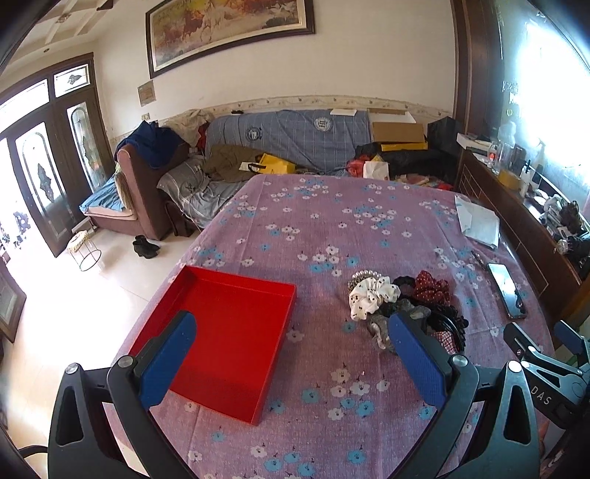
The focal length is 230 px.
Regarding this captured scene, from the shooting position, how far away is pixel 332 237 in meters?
0.524

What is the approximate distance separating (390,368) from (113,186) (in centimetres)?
318.7

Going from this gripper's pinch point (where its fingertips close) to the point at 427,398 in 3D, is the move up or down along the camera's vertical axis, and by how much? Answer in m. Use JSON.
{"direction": "down", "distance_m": 0.023}

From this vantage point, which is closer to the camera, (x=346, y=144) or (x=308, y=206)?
(x=308, y=206)

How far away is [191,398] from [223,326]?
0.137m

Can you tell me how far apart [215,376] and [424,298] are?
0.364m

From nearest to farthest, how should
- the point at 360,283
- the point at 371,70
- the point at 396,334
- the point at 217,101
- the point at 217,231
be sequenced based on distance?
the point at 396,334 < the point at 360,283 < the point at 217,231 < the point at 371,70 < the point at 217,101

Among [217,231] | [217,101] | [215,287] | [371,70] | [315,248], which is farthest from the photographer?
[217,101]

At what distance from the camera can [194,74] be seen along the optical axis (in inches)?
65.46

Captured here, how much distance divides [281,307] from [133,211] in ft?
6.242

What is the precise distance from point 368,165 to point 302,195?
0.711m

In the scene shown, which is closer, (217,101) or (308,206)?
(308,206)

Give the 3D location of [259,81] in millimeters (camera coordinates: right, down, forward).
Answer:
(-304, -1477, 1633)

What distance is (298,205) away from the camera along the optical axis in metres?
0.648

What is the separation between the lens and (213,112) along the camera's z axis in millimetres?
1915

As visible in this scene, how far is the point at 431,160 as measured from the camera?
45.91 inches

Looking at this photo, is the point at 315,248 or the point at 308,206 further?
the point at 308,206

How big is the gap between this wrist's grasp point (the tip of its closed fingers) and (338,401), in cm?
22.7

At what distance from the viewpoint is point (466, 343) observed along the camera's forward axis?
282mm

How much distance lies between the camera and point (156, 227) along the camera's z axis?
1736mm

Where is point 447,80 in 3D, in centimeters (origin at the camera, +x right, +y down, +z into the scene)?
(125.0, -135.5, 114.2)

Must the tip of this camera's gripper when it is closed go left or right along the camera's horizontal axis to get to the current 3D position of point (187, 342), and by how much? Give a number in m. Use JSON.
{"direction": "left", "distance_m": 0.053}

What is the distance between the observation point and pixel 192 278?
1.423 feet

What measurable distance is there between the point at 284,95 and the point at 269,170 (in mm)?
775

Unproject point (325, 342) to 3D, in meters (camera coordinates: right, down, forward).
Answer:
(0.050, 0.151, 0.331)

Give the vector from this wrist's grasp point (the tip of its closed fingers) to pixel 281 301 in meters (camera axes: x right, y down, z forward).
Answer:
(-0.020, 0.063, 0.261)

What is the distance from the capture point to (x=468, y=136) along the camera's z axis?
94.4cm
